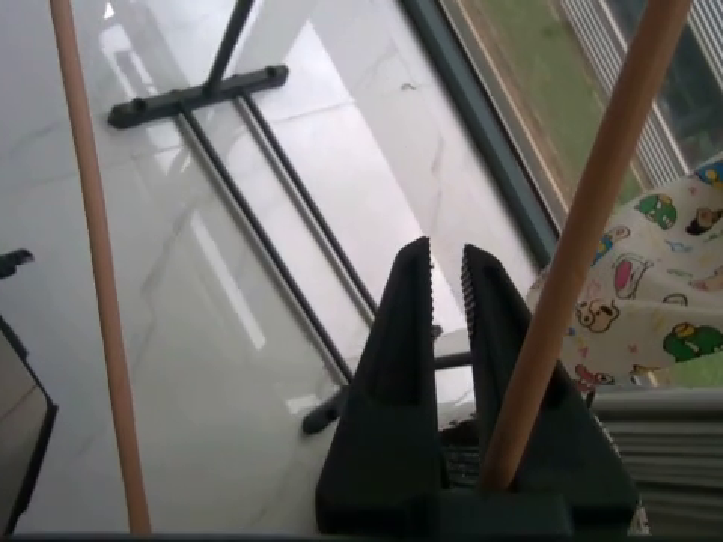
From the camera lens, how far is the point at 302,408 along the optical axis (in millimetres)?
991

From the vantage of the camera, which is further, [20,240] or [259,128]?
[259,128]

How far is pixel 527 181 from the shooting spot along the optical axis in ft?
4.457

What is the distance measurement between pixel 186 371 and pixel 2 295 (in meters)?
0.305

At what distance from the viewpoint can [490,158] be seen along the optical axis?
135.2 centimetres

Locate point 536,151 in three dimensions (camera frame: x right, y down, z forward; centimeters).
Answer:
(49.1, -33.6, 132.0)

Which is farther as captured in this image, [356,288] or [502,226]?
[502,226]

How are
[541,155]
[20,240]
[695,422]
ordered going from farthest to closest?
[541,155]
[695,422]
[20,240]

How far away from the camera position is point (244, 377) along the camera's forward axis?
37.59 inches

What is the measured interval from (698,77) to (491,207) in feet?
1.861

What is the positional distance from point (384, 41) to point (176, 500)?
1.169 m

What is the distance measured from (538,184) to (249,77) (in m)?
0.819

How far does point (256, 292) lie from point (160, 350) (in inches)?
8.04

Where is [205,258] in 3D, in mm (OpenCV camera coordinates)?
(-298, -25, 969)

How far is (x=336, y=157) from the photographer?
1156mm

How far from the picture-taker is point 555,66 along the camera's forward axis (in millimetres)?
1197

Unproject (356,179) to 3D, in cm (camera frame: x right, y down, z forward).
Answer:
(-1.0, -21.8, 116.7)

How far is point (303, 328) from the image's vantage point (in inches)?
40.48

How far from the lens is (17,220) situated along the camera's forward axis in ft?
2.775

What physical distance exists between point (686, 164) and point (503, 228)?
1.554 feet

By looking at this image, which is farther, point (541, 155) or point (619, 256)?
point (541, 155)

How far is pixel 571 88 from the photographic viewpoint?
3.899 ft

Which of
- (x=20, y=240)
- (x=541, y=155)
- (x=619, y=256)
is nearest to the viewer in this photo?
(x=619, y=256)
